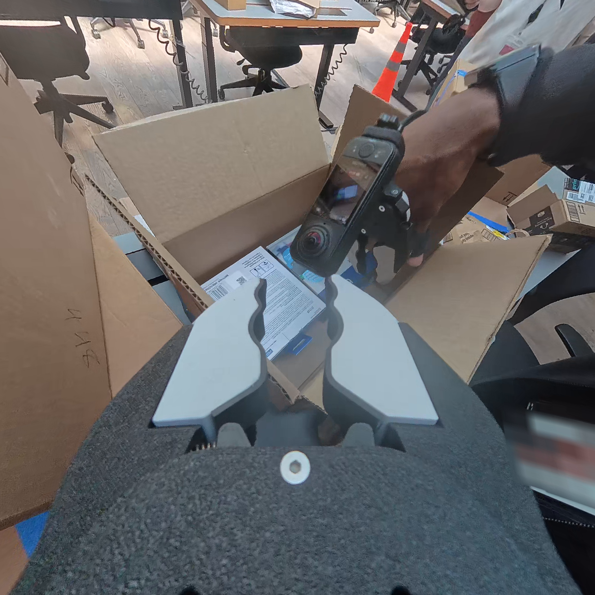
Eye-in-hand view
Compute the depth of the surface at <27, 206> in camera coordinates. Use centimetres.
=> Approximately 24.6 cm.
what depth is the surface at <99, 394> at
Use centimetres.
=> Approximately 28.3 cm.
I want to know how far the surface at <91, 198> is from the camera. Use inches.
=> Approximately 59.8 in.
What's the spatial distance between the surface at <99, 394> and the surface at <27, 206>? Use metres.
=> Approximately 0.207 m.
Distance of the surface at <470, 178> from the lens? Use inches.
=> Approximately 10.6 in.
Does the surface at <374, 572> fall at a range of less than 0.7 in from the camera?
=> No.
